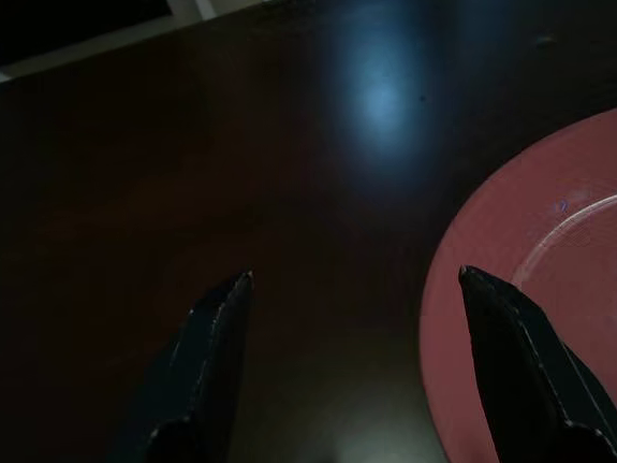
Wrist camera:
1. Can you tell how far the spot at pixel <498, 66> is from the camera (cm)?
approximately 29.4 cm
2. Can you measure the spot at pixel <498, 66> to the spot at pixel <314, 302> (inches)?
approximately 8.2 in
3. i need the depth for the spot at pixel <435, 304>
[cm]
approximately 16.5 cm
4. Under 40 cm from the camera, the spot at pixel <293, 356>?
yes
